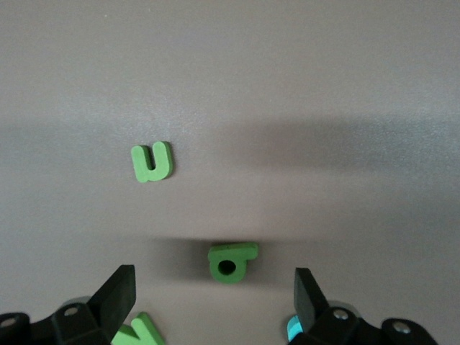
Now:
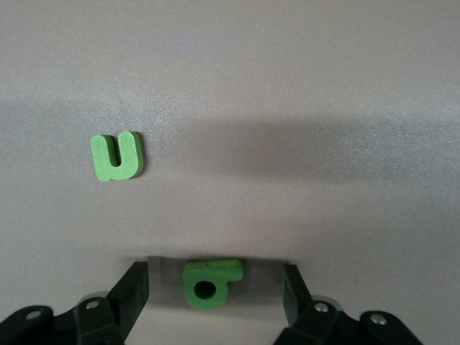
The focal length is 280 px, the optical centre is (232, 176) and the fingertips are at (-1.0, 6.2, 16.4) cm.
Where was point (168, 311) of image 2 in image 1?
[197, 285]
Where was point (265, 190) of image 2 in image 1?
[273, 184]
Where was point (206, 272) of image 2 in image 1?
[227, 253]
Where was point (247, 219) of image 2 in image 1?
[258, 208]
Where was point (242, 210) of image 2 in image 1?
[254, 201]
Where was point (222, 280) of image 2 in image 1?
[240, 259]
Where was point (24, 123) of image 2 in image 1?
[77, 139]
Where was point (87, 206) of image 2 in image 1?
[128, 203]
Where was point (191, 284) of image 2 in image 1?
[215, 263]
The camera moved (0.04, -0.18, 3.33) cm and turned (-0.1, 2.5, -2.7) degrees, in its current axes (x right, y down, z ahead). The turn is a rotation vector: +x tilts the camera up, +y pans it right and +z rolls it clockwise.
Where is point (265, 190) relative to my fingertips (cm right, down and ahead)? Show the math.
Same point in image 1: (273, 184)
Lens distortion: small
Corrected for the turn = (273, 184) rotated by (0.1, -2.5, 2.7) degrees = (260, 185)
Disparity in x = 260 - 265 = -5 px, too small to triangulate
Depth by eye ≈ 14.5 cm
Right of the camera = (x - centre x) · depth / focal length = (265 - 232) · 14.5 / 280 = 1.7 cm
Down from the camera = (y - centre y) · depth / focal length = (190 - 176) · 14.5 / 280 = 0.7 cm
Offset = (right, down, depth) - fingertips = (1.7, 0.7, 14.5) - (-1.0, 6.2, 16.4) = (2.7, -5.5, -1.9) cm
Between the fingers? no
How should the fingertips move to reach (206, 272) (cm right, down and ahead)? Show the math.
Same point in image 1: (227, 253)
Lens distortion: small
Corrected for the turn = (227, 253) rotated by (0.1, -2.5, 2.7) degrees = (211, 252)
Disparity in y = 252 - 272 = -20 px
Pixels from centre = 252 - 176 = 76 px
Depth = (focal length · move down - pixels from centre · move ahead) / disparity = (280 · (-0.18) - 76 · 3.33) / (-20) = (-50.4 - 253.08) / (-20) = -303.48 / (-20) = 15.2 cm
Right of the camera = (x - centre x) · depth / focal length = (206 - 232) · 15.2 / 280 = -1.4 cm
Down from the camera = (y - centre y) · depth / focal length = (272 - 176) · 15.2 / 280 = 5.2 cm
Offset = (right, down, depth) - fingertips = (-1.4, 5.2, 15.2) - (-1.0, 6.2, 16.4) = (-0.4, -1.0, -1.2) cm
Between the fingers? maybe
